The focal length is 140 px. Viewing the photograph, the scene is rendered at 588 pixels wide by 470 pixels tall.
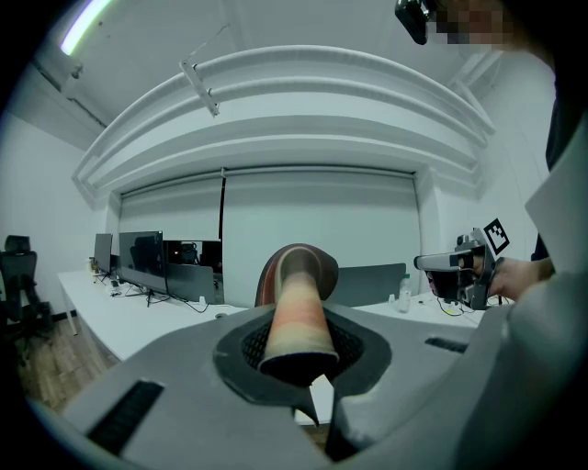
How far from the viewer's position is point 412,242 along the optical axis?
3.328 feet

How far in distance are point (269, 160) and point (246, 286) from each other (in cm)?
101.9

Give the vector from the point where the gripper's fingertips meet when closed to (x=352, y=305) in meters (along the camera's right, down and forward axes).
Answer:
(0.333, 0.372, 0.628)

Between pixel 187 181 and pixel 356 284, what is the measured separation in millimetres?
1645

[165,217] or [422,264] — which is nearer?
[422,264]

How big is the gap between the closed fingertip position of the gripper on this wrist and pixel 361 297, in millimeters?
810

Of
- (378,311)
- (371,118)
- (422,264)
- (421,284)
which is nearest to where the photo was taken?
(422,264)

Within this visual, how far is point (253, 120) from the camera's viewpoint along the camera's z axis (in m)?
0.811

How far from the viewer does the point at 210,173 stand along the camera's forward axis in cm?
106.9

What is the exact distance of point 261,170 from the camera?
1063mm

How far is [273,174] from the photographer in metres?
1.084

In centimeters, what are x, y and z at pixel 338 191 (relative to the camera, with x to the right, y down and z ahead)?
(34.9, -34.2, 106.1)

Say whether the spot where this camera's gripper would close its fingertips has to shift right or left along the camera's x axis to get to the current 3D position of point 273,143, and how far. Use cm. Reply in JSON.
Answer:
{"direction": "left", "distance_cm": 16.2}

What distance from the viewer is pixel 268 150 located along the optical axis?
2.904 ft

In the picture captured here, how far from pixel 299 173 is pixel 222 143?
66.3 cm

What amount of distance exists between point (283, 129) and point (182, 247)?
1326 millimetres

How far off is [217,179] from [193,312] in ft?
3.477

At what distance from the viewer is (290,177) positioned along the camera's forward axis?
1.078m

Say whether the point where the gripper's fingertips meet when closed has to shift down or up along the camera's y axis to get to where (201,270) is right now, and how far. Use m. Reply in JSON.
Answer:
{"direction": "down", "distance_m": 0.174}

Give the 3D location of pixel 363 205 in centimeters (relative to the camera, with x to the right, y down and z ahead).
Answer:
(55.4, -23.4, 104.8)

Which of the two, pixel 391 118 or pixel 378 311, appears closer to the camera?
pixel 378 311

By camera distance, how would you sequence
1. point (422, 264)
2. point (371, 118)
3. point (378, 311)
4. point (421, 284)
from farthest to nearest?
point (421, 284)
point (371, 118)
point (378, 311)
point (422, 264)

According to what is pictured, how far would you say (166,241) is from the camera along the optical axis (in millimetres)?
1096

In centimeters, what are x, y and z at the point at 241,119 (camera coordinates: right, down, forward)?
(-38.6, -82.2, 79.3)

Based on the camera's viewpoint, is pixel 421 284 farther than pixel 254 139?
Yes

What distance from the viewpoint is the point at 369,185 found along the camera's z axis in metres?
1.060

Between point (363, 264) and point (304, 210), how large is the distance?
62.8cm
